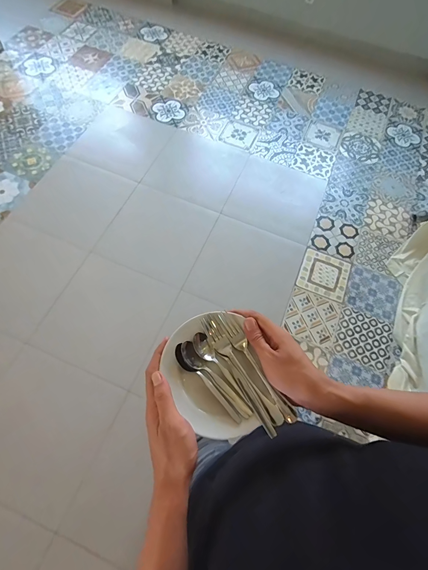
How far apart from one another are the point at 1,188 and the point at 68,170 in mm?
446

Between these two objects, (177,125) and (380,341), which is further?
(177,125)

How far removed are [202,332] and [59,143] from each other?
2.331 m

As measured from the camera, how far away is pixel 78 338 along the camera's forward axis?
63.89 inches

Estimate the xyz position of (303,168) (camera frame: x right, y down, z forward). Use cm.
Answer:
(67.1, -87.6, 214.1)

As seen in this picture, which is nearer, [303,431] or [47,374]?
[303,431]

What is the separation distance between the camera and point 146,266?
5.602 feet

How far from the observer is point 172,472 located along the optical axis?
1.098ft

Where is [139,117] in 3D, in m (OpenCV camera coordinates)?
(-0.602, -1.347, 2.293)

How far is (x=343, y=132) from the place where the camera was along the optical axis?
7.736 feet

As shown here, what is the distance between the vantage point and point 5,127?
2.161 m

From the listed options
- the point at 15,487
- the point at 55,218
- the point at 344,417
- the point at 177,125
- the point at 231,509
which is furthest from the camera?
the point at 177,125

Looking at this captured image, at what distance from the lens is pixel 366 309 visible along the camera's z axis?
1.689m

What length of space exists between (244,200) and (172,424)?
1.842 m

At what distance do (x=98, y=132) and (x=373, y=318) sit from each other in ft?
7.644

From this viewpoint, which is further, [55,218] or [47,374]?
[55,218]

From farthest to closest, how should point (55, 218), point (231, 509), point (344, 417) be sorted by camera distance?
point (55, 218)
point (231, 509)
point (344, 417)

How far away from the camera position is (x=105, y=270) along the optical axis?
5.536ft

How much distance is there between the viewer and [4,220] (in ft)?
5.881

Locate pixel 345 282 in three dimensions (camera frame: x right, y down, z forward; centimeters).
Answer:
(80.0, -1.4, 173.9)

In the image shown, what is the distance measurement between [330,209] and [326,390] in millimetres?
1866

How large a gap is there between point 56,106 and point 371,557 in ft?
9.834

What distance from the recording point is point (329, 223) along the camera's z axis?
1922 mm
